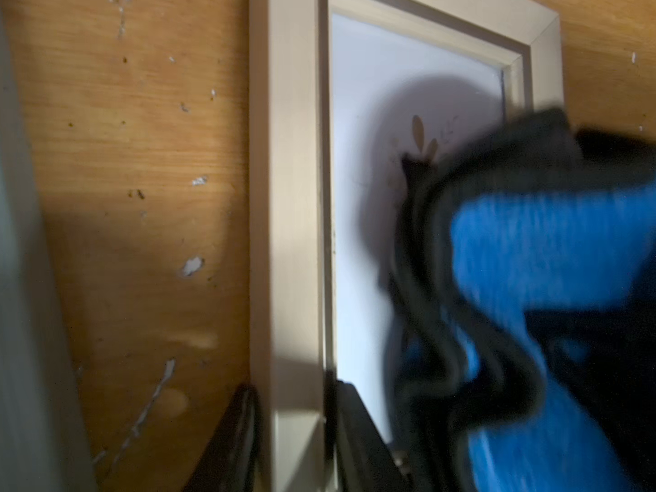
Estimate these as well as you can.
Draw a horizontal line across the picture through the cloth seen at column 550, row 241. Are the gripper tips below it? Yes.
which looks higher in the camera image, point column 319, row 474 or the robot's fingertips The robot's fingertips are higher in the camera image.
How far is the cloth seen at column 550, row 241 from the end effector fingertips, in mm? Close to 92 mm.
